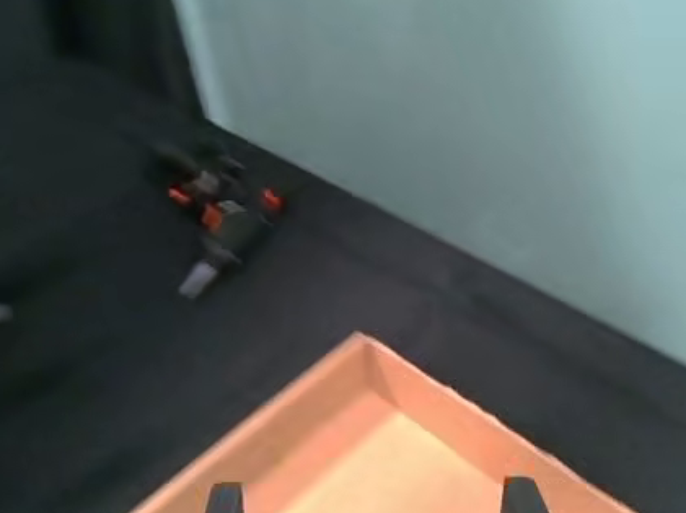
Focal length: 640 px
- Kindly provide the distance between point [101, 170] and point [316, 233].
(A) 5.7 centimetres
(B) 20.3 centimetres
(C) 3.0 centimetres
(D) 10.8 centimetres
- (B) 20.3 centimetres
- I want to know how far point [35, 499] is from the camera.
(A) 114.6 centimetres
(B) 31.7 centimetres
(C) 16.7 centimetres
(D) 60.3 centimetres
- (B) 31.7 centimetres
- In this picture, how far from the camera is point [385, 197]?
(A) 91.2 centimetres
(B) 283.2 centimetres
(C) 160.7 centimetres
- (A) 91.2 centimetres
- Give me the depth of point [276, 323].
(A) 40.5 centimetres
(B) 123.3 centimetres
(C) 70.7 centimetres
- (A) 40.5 centimetres
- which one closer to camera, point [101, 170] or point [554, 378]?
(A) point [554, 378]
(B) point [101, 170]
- (A) point [554, 378]
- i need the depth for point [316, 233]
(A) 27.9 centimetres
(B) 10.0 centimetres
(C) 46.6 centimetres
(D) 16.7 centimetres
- (C) 46.6 centimetres
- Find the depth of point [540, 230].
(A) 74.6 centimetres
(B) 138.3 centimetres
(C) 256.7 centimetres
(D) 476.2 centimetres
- (A) 74.6 centimetres
